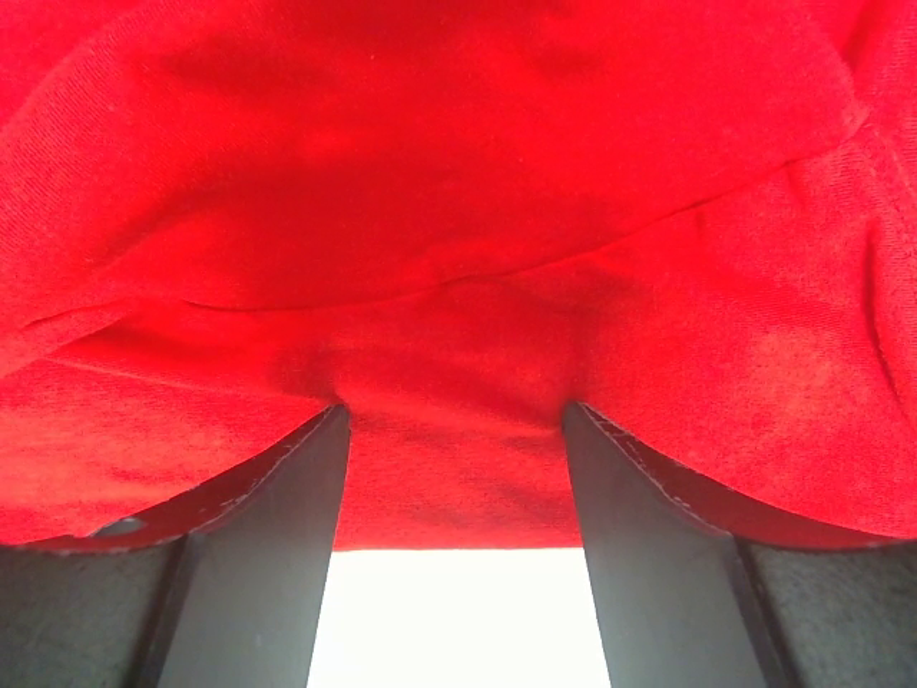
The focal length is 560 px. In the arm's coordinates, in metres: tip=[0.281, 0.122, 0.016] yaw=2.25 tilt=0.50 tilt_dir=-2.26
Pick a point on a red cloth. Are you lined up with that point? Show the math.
Red cloth: at (447, 218)
Going straight down, the gripper lands at: (455, 417)
Offset right in the image ≈ -0.001 m
Offset up in the image ≈ 0.052 m
Image right, in the arm's axes = (cos(yaw), sin(yaw)) = (cos(2.25), sin(2.25)) = (-0.628, 0.778)
Image up, in the arm's axes = (-sin(yaw), cos(yaw)) = (-0.778, -0.628)
Move = offset right * image right + offset up * image up = -0.001 * (-0.628, 0.778) + 0.052 * (-0.778, -0.628) = (-0.040, -0.033) m
Goal = tip + move = (0.281, 0.122) + (-0.040, -0.033) = (0.241, 0.089) m
Distance to move = sqrt((-0.040)^2 + (-0.033)^2) = 0.052 m
Lined up (within 0.02 m)? 0.052 >= 0.02, so no
